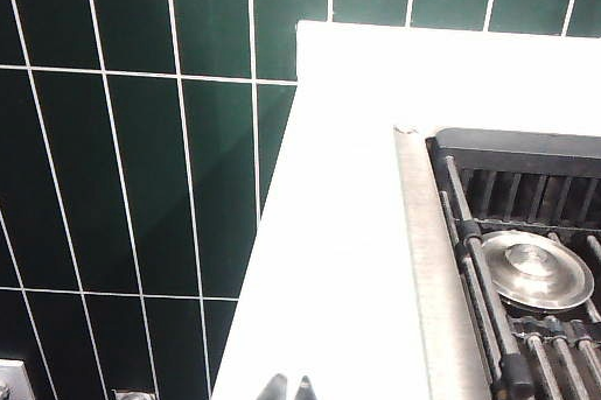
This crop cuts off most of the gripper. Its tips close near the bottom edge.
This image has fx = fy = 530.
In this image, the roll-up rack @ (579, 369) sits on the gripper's right.
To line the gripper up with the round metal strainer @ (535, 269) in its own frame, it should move 0.140 m to the right and 0.153 m down.
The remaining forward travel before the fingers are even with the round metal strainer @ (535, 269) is 0.230 m.
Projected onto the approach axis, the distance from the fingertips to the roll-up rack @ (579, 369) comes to 0.164 m.
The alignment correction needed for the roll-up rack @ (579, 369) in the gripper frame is 0.150 m to the right and 0.176 m down.
